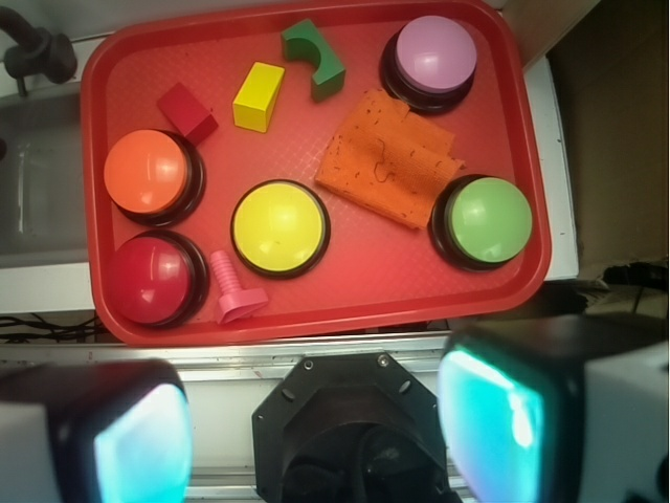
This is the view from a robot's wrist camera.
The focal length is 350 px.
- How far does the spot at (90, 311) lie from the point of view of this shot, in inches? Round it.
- 13 inches.
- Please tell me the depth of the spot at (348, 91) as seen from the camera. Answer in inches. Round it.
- 13 inches.
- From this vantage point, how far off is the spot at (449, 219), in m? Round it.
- 0.29 metres.
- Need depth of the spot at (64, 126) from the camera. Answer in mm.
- 331 millimetres.
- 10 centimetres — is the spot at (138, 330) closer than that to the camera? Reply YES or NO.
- NO.
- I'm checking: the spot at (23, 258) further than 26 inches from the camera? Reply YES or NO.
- NO.
